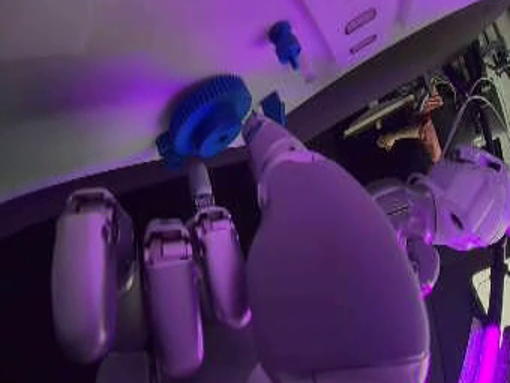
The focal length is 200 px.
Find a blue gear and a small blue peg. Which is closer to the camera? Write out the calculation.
Blue gear: at (206, 114), depth ~ 12.3 cm
Small blue peg: at (282, 39), depth ~ 9.7 cm
Compare the depths: 9.7 < 12.3
Answer: small blue peg
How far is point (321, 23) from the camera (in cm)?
9.6
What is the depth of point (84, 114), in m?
0.076
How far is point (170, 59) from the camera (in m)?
0.082
